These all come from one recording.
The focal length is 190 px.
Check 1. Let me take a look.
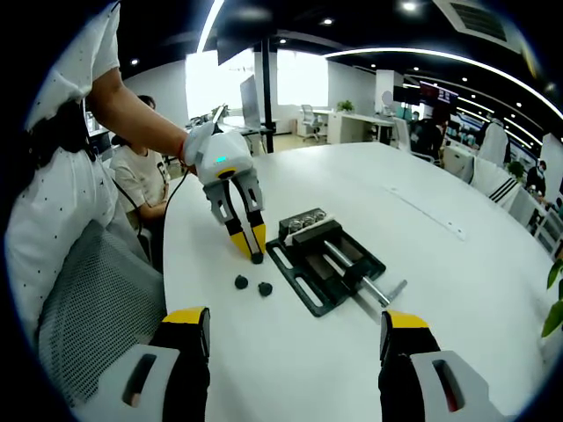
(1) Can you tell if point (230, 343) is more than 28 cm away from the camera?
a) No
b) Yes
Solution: a)
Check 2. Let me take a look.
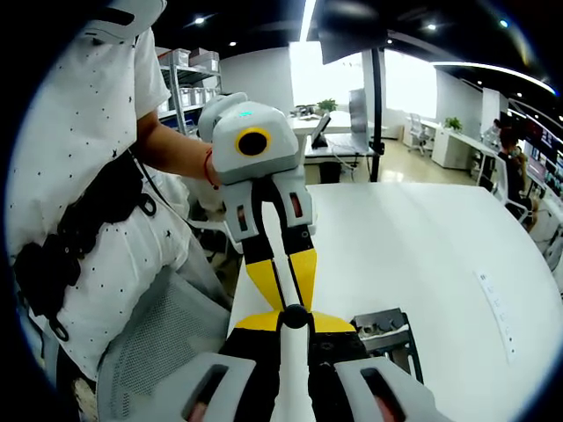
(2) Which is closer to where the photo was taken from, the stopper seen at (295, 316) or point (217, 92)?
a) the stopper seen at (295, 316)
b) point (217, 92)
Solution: a)
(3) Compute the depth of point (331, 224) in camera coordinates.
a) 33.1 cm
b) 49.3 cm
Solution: b)
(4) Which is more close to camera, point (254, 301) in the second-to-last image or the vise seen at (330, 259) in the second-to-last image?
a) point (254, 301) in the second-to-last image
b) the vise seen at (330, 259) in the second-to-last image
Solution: a)
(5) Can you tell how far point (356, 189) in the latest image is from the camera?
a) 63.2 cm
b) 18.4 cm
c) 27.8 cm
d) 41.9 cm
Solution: a)
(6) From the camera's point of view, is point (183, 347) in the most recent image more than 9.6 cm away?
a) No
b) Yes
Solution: b)
